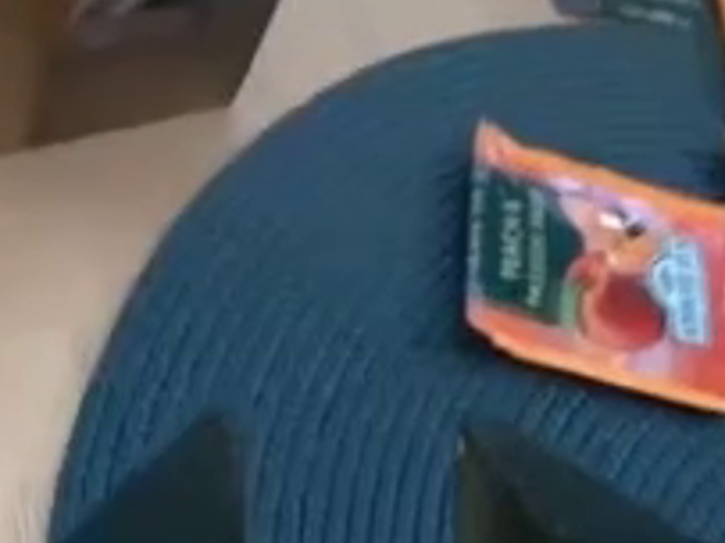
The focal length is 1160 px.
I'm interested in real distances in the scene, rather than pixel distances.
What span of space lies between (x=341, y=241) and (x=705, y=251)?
0.100 m

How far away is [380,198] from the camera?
0.962 ft

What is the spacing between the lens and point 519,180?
0.305 meters

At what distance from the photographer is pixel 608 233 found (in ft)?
1.003

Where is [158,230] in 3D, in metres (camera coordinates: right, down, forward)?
(-0.048, -0.010, 0.266)

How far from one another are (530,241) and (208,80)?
8.9cm

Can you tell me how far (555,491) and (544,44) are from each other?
0.888ft

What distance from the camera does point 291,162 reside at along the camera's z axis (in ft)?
0.949

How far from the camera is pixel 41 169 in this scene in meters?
0.264

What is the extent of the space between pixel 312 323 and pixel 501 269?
0.051m

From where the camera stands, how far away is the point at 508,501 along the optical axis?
92 millimetres

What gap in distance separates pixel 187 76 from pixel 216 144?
0.81 inches

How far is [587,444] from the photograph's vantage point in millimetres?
275

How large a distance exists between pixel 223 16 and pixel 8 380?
93mm

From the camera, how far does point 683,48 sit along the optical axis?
365mm

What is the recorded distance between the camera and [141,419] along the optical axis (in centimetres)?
23.8

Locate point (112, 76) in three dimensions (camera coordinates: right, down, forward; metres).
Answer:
(-0.056, -0.044, 0.257)

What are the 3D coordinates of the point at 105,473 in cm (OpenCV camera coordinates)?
(-5.2, 4.0, 22.9)
